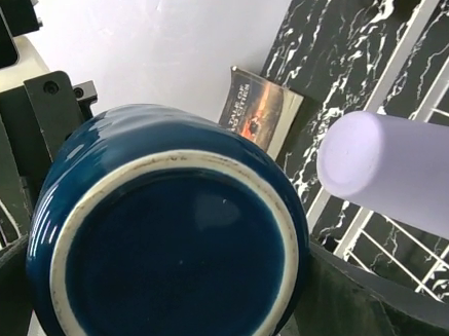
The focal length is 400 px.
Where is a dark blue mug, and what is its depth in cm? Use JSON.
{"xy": [169, 241], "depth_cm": 10.4}
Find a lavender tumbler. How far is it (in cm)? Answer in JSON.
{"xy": [424, 175], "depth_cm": 25.6}
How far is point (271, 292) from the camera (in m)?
0.112
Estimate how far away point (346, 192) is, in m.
0.268
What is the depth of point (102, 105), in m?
0.771
